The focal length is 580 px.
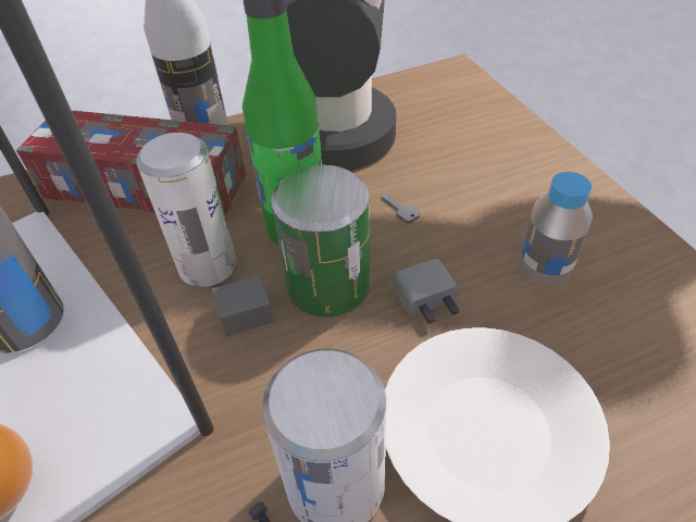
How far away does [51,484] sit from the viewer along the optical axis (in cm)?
39.7

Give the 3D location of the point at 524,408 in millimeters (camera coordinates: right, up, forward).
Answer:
(130, -108, 425)

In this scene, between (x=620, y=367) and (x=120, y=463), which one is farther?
(x=620, y=367)

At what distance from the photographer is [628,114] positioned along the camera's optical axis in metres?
1.816

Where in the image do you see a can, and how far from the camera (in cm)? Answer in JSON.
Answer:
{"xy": [328, 435], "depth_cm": 29.1}

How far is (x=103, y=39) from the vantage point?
2287 mm

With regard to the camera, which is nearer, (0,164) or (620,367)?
(620,367)

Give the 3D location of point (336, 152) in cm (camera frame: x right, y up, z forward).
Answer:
(-1.2, 11.2, 60.1)

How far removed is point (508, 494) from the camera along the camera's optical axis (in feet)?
1.254

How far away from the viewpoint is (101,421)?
0.428 metres

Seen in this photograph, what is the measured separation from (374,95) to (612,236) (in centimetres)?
29.7

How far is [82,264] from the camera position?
1.759 ft

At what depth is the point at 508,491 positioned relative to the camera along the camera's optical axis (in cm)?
38.5

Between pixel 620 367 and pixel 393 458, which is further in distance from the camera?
pixel 620 367

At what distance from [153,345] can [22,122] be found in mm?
1780

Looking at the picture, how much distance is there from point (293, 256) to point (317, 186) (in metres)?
0.056

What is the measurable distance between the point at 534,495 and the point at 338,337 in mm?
187

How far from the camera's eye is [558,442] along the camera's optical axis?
1.327 ft

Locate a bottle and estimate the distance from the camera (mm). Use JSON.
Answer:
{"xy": [557, 231], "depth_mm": 459}
